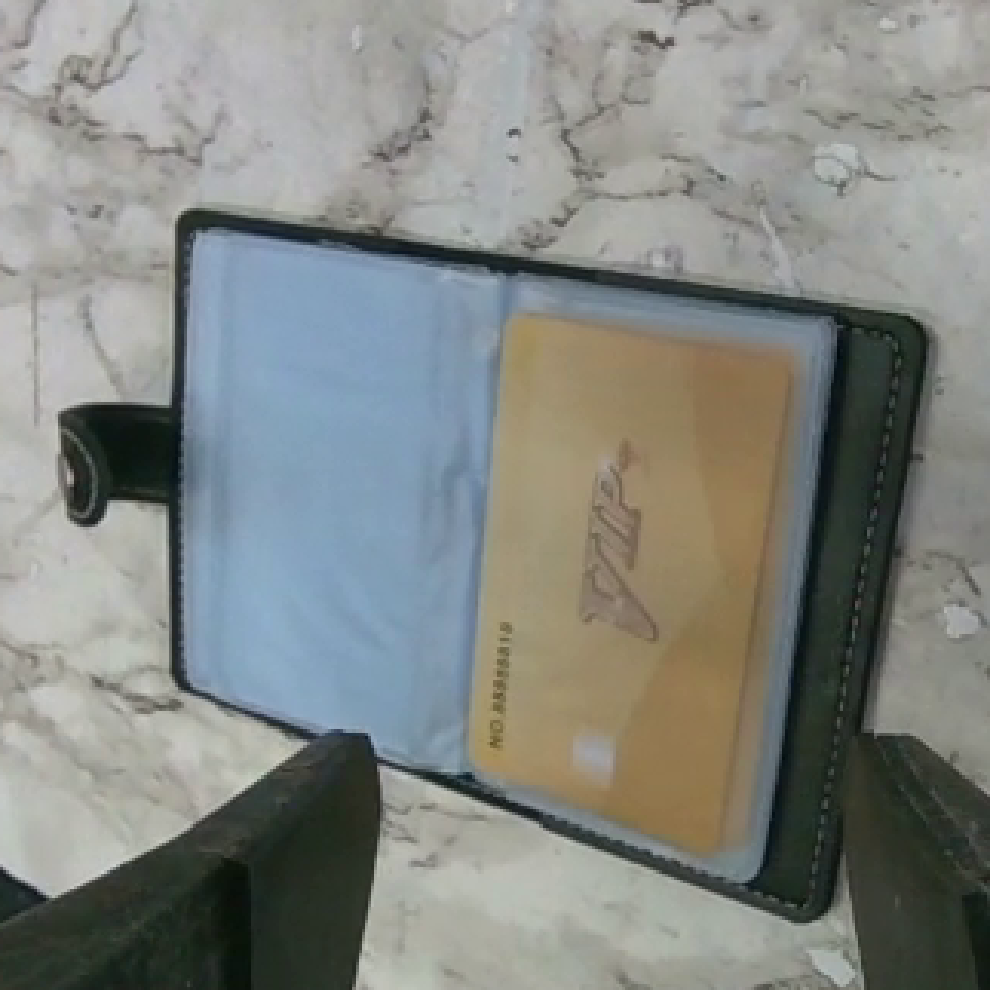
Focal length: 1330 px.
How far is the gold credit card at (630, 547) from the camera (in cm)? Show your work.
Physical size ~ 8.5 cm
Endpoints: (606, 817), (649, 335)
Apparent size = sqrt((649 - 606)**2 + (817 - 335)**2) = 484 px
Distance from the camera = focal length * physical size / apparent size = 1330 * 8.5 / 484 = 23.4 cm
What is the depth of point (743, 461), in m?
0.21
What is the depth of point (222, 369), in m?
0.26
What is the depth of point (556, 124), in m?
0.23
